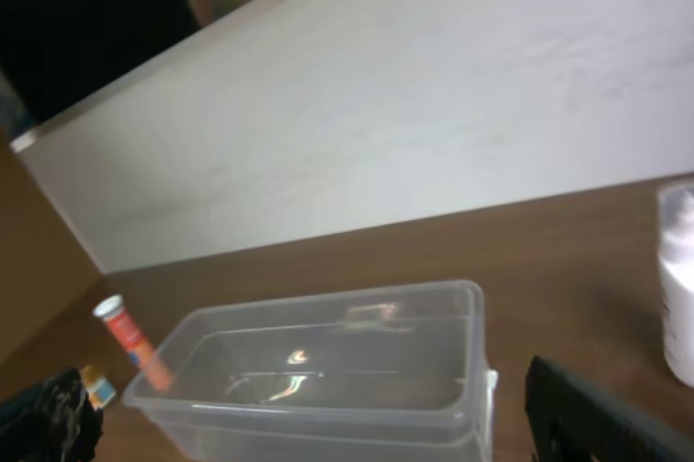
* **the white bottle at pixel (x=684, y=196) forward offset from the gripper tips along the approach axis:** 17.6 centimeters
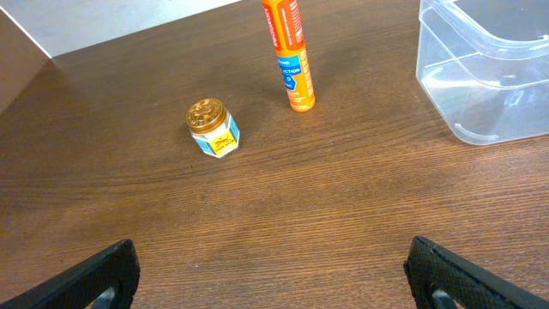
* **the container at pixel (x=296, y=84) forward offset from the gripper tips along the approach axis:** 21.0 centimeters
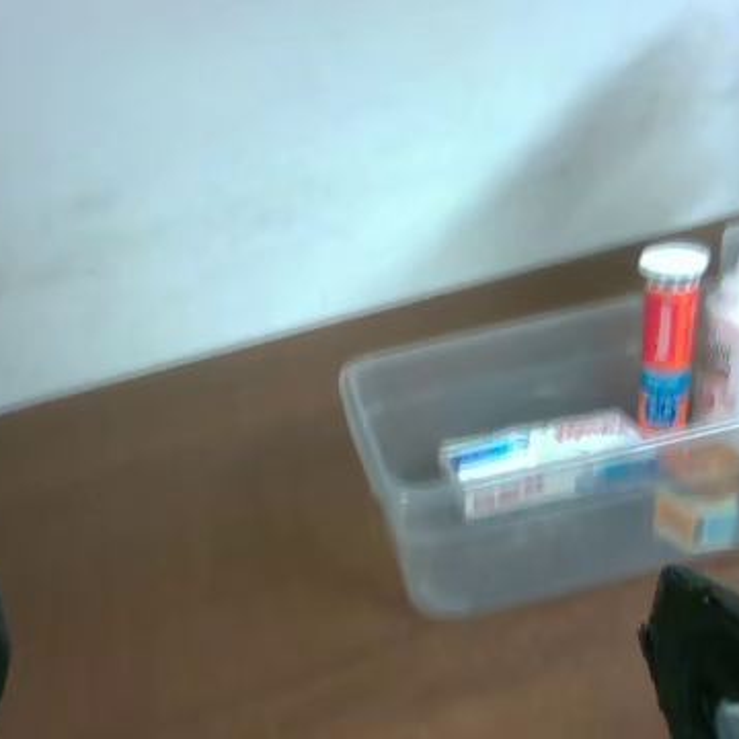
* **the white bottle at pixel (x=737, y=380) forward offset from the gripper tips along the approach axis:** 27.5 centimeters
